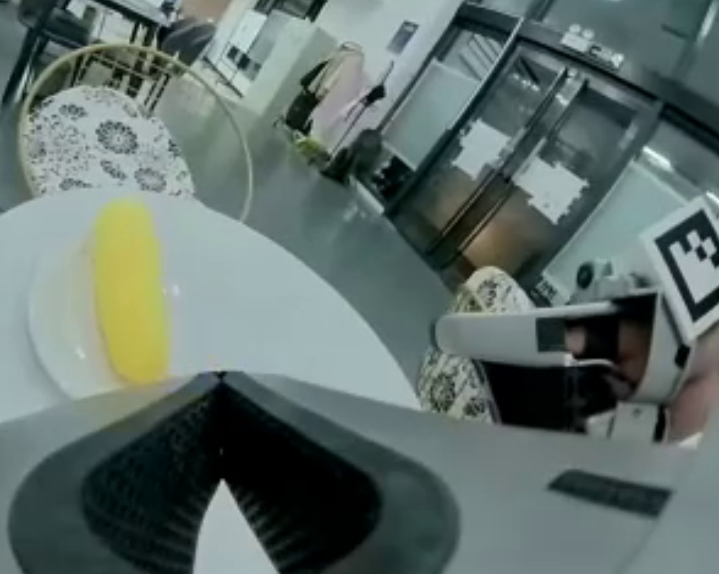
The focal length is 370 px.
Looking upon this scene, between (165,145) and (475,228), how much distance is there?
3684 millimetres

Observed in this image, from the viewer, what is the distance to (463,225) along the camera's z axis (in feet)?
13.435

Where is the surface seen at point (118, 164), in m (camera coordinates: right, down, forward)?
(-0.490, -0.245, 0.624)

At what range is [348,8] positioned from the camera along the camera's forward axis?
182.53 inches

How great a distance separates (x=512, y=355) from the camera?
8.84 inches

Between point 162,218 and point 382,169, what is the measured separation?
15.111ft

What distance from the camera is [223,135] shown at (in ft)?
10.422

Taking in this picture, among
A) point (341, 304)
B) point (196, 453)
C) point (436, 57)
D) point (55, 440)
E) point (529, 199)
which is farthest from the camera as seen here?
point (436, 57)

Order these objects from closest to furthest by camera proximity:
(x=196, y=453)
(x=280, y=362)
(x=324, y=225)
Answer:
(x=196, y=453) < (x=280, y=362) < (x=324, y=225)

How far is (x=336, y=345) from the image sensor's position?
459 millimetres

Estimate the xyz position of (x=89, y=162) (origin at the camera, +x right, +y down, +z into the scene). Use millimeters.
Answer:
(-513, -230, 555)

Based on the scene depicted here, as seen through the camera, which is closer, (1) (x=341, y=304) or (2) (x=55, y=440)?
(2) (x=55, y=440)

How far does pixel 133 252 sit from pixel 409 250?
4.033 m

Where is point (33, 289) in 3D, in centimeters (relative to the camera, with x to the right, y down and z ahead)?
(-22.4, 1.4, 19.7)

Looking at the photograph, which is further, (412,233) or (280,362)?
(412,233)

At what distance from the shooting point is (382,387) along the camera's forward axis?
0.467 m

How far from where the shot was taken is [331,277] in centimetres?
253.1

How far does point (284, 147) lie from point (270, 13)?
2.582m

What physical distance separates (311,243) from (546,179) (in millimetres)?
2481

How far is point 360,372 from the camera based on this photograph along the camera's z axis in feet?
1.505

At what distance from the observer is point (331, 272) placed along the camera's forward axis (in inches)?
101.56

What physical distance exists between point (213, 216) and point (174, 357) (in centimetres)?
24.7
